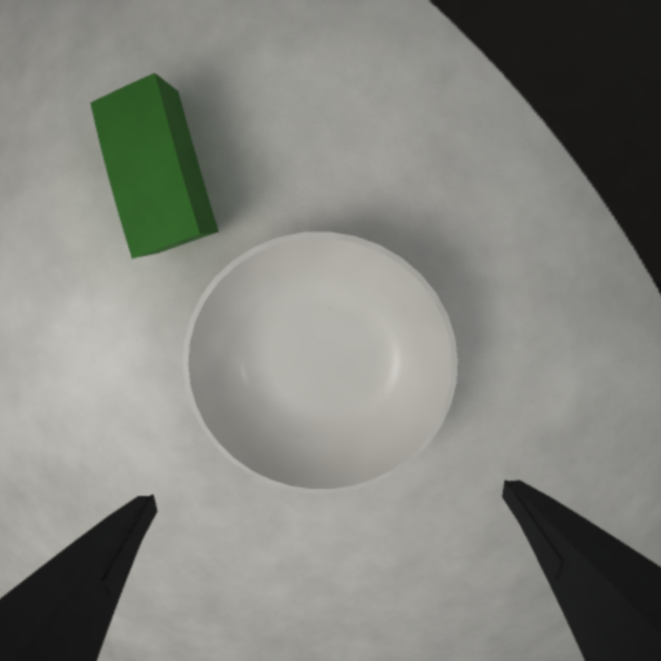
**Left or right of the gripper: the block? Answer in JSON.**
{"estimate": "left"}

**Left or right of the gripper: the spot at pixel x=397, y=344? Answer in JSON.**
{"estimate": "right"}

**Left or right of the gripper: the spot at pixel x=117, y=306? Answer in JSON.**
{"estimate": "left"}

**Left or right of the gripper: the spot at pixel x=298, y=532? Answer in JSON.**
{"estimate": "left"}

